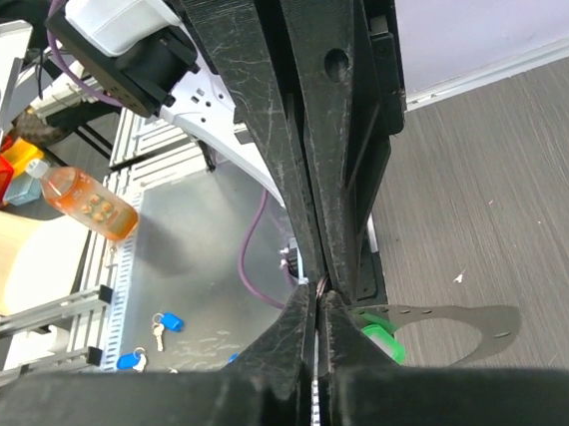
**Edge to edge, how wide is the orange bottle, in inches? A rough figure will do. Use a full sentence.**
The breadth of the orange bottle is about 3 inches.

